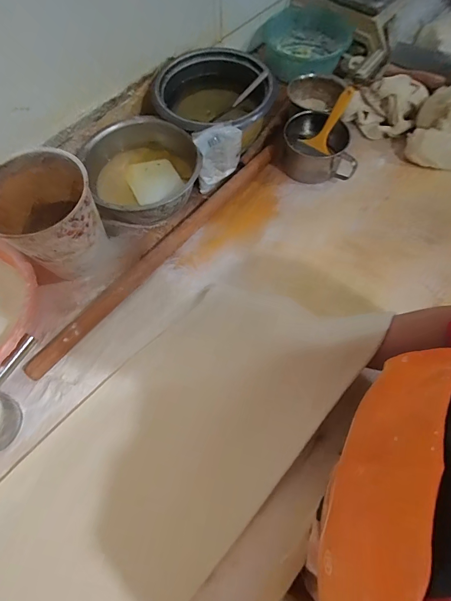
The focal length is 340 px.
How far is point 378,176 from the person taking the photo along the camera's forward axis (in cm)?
72.0

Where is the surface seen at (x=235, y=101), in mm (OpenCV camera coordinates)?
(22, -421, 720)

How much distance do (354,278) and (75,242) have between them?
49.8 centimetres

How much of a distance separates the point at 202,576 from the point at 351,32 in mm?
1031

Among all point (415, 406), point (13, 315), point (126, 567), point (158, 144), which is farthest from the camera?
point (158, 144)

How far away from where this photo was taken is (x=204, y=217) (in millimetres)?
691

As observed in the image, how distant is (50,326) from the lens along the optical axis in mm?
618

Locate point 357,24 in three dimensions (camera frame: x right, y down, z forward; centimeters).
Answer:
(28.3, -59.2, 73.0)

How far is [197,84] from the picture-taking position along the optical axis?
2.390 feet

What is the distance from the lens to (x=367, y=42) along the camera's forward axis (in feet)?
2.40

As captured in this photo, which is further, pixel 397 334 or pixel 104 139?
pixel 104 139

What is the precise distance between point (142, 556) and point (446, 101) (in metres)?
0.94

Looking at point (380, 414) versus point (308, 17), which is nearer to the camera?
point (380, 414)

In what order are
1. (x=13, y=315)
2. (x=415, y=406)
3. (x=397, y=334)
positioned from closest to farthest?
(x=415, y=406) < (x=397, y=334) < (x=13, y=315)

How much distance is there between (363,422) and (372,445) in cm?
3.2

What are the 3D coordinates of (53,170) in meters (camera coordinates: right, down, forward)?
(-0.299, -0.226, 0.591)

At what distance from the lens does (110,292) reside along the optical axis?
609mm

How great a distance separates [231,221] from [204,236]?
65 mm

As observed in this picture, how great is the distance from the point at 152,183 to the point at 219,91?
0.25 m

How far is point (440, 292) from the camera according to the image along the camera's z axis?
0.62 metres

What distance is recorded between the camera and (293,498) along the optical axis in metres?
0.50

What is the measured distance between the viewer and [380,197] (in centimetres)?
71.0

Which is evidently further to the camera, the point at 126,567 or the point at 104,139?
the point at 104,139
